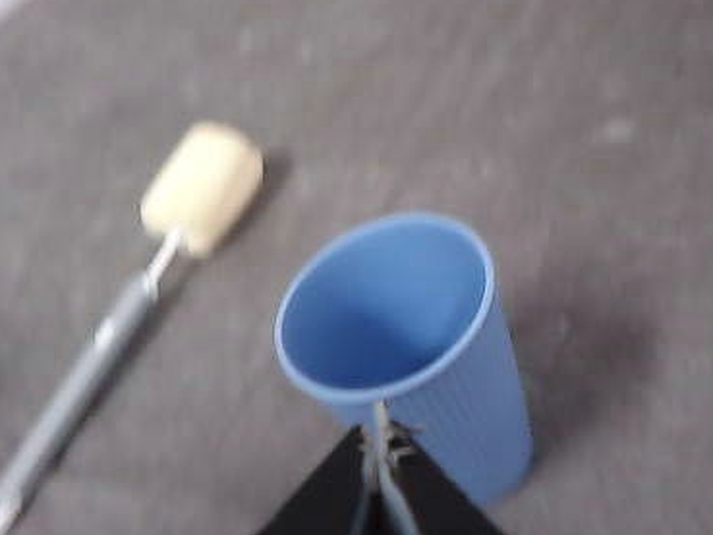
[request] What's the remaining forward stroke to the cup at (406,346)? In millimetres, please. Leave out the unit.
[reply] 224
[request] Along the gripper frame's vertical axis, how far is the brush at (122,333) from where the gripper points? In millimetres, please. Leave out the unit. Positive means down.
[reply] 142
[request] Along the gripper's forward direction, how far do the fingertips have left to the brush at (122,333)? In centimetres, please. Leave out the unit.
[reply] 34.9
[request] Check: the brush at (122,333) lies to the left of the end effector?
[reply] Yes
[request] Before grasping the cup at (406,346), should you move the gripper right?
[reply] Yes
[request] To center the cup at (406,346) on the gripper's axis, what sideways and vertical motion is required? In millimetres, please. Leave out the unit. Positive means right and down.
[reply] (13, 90)
